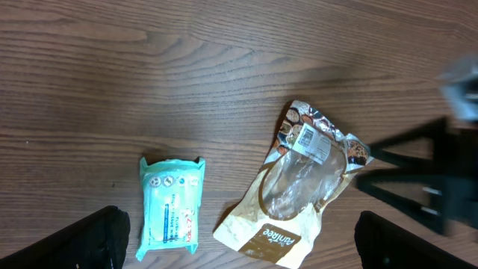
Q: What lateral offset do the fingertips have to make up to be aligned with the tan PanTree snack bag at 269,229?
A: About 0.041 m right.
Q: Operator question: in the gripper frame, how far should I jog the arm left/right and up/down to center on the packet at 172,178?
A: Go 0.081 m left and 0.102 m down.
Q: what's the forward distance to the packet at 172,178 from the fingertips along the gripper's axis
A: 0.168 m or so.
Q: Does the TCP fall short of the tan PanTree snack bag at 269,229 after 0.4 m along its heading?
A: No
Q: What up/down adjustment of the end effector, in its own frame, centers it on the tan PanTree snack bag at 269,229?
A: Shift 0.188 m down.
